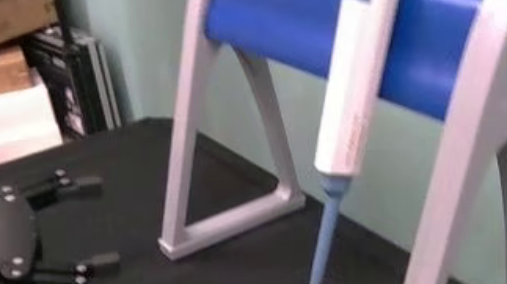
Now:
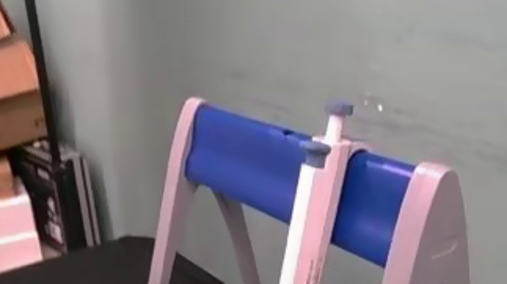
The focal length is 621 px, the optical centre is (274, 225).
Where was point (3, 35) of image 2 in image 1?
out of view
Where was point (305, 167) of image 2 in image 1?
[347, 1]
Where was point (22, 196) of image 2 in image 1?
[39, 87]
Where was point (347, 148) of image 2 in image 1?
out of view
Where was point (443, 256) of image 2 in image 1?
out of view
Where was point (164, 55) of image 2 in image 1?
out of view
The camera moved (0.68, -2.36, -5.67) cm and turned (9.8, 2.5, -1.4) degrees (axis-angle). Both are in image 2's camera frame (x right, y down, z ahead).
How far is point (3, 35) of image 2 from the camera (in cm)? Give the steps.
In image 1: out of view, so can't triangulate
Depth ≈ 167.7 cm
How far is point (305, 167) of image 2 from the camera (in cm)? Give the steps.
In image 1: (347, 1)
Lens distortion: small
With the camera's turn undone = (347, 1) rotated by (-9.8, -2.5, 1.4) degrees = (321, 117)
Parallax in y = 117 - 167 = -50 px
Pixels from centre = 117 - 225 = -108 px
Depth = (focal length * move down - pixels from centre * move ahead) / parallax = (621 * (-2.36) - (-108) * (-5.67)) / (-50) = (-1465.56 - 612.36) / (-50) = -2077.92 / (-50) = 41.6 cm
